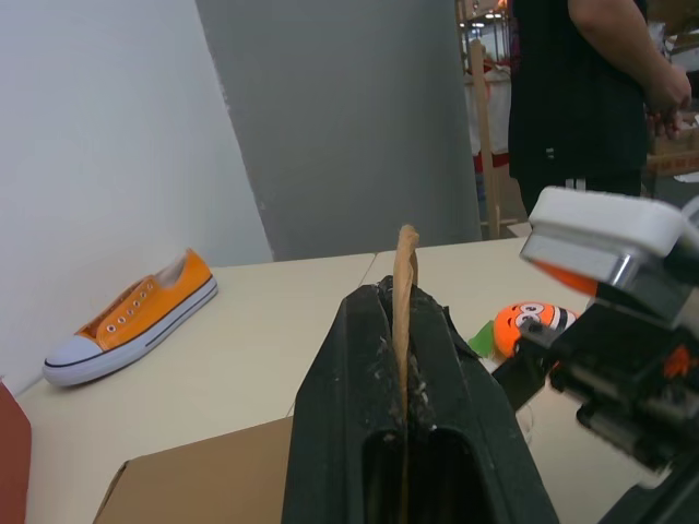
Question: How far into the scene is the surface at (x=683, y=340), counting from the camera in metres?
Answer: Approximately 0.131m.

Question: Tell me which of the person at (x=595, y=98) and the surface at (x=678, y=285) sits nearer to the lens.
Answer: The surface at (x=678, y=285).

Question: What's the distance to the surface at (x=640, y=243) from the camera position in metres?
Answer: Approximately 0.108m.

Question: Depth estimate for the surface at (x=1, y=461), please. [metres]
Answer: Approximately 0.349m.

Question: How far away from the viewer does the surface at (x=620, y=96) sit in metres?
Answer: Approximately 0.864m.

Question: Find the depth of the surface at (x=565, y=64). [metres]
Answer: Approximately 0.858m.

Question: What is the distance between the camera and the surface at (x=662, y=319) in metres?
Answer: Approximately 0.125m.

